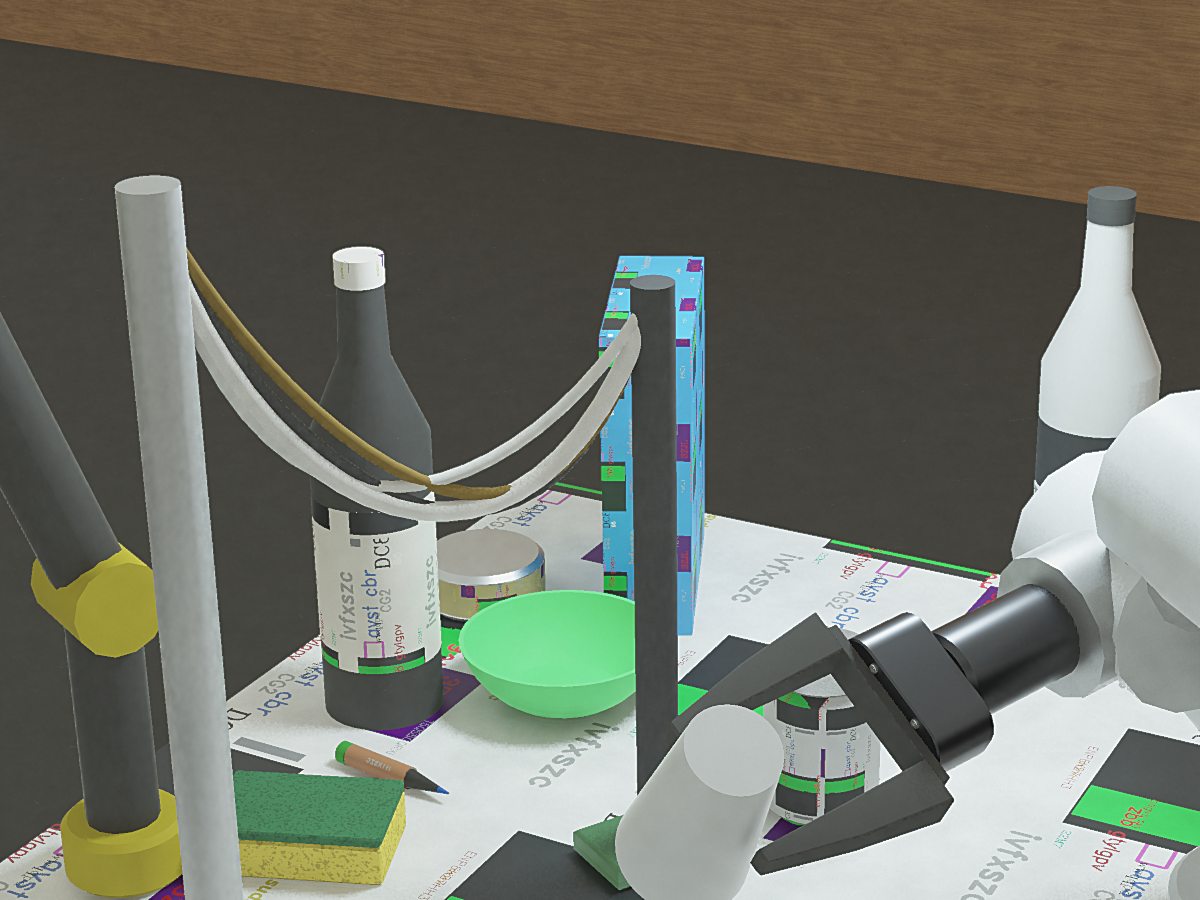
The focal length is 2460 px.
Depth estimate for the sponge seen at (318, 826), please. 4.5 ft
What's the depth of the spot at (259, 242) in this frame? 16.7 ft
Out of the spot at (700, 243) and the can seen at (486, 570), which one is the farther away? the spot at (700, 243)
Taking depth into account, what's the distance between the bowl seen at (554, 651) and the can seen at (486, 570)? 0.3 ft
How far into the scene is the cup seen at (702, 809), counting from the camera? 3.6 ft
What's the distance from my viewpoint to the bowl seen at (554, 651)? 5.3 ft
Looking at this photo, what's the depth of the spot at (226, 314)? 3.8 ft
